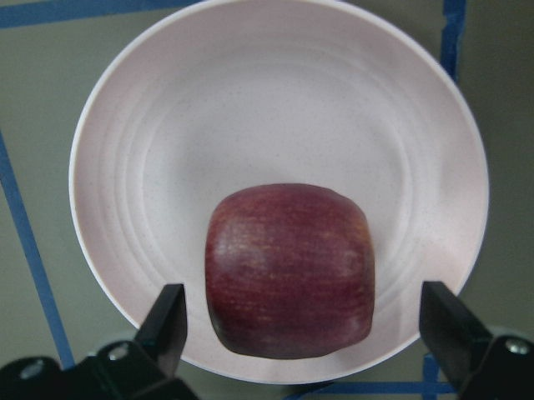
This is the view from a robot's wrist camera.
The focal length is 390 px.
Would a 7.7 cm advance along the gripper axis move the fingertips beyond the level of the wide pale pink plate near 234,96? yep
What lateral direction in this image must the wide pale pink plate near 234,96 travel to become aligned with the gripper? right
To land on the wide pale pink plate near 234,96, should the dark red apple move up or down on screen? up
